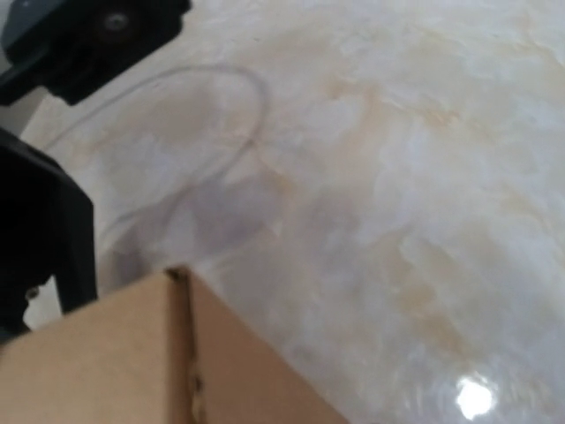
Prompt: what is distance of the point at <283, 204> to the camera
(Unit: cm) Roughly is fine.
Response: 19 centimetres

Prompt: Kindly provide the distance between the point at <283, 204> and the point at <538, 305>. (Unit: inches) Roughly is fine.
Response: 4 inches

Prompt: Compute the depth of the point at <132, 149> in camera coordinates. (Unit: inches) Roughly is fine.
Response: 10 inches

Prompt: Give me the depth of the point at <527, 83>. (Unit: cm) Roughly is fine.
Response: 17 centimetres

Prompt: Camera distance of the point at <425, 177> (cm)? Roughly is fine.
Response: 17 centimetres

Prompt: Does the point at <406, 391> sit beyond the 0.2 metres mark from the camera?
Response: no

